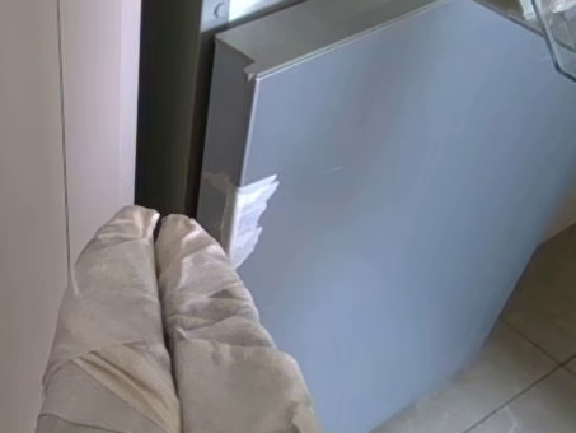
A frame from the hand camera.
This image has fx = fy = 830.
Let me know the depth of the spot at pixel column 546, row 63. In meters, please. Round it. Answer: Measured from the camera, the spot at pixel column 546, row 63 is 0.86 m away.
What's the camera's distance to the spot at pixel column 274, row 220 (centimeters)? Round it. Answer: The depth of the spot at pixel column 274, row 220 is 69 cm.
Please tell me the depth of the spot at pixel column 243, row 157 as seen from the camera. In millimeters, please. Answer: The spot at pixel column 243, row 157 sits 605 mm from the camera.
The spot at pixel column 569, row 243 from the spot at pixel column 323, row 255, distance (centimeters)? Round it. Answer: A straight line from the spot at pixel column 569, row 243 to the spot at pixel column 323, row 255 would be 98 cm long.
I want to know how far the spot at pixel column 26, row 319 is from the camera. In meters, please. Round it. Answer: The spot at pixel column 26, row 319 has a depth from the camera of 0.66 m.
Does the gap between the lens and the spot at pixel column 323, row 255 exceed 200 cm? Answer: Nope.
